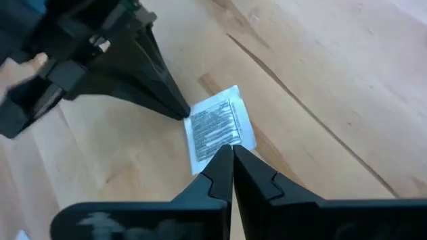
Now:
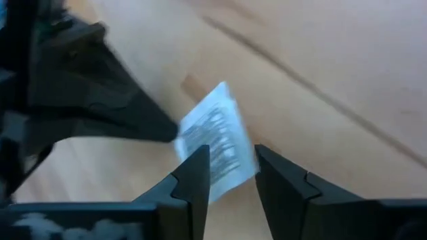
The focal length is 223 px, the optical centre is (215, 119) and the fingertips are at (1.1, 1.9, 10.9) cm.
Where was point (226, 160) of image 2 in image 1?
[230, 138]
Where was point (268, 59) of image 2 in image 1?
[273, 77]
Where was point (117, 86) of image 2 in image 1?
[156, 65]
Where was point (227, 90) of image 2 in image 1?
[238, 91]
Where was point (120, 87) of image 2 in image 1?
[158, 67]
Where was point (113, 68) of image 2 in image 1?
[155, 50]
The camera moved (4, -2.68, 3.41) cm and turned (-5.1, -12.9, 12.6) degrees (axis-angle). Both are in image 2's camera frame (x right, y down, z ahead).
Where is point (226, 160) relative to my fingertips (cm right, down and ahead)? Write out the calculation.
In image 1: (230, 138)
Lens distortion: small
Without the rotation = (230, 138) rotated by (5.1, 12.9, -12.6) degrees = (283, 109)
Parallax in x = 283 − 226 = 57 px
Pixels from centre = 283 − 215 = 68 px
Depth = (focal length × move right − pixels from centre × move ahead) / parallax = (223 × 4 − 68 × 3.41) / 57 = (892 − 231.88) / 57 = 660.12 / 57 = 11.6 cm
Right of the camera = (x − centre x) × depth / focal length = (226 − 215) × 11.6 / 223 = 0.6 cm
Down from the camera = (y − centre y) × depth / focal length = (160 − 119) × 11.6 / 223 = 2.1 cm
Offset = (right, down, depth) − fingertips = (0.6, 2.1, 11.6) − (1.1, 1.9, 10.9) = (-0.5, 0.2, 0.7) cm
Would the fingertips close on that exact spot? maybe
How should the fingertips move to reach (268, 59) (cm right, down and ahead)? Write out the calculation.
In image 1: (273, 77)
Lens distortion: small
Without the rotation = (273, 77) rotated by (5.1, 12.9, -12.6) degrees = (318, 33)
Parallax in x = 318 − 268 = 50 px
Pixels from centre = 318 − 215 = 103 px
Depth = (focal length × move right − pixels from centre × move ahead) / parallax = (223 × 4 − 103 × 3.41) / 50 = (892 − 351.23) / 50 = 540.77 / 50 = 10.8 cm
Right of the camera = (x − centre x) × depth / focal length = (268 − 215) × 10.8 / 223 = 2.6 cm
Down from the camera = (y − centre y) × depth / focal length = (59 − 119) × 10.8 / 223 = -2.9 cm
Offset = (right, down, depth) − fingertips = (2.6, -2.9, 10.8) − (1.1, 1.9, 10.9) = (1.5, -4.8, -0.1) cm
Would the fingertips close on that exact spot? no
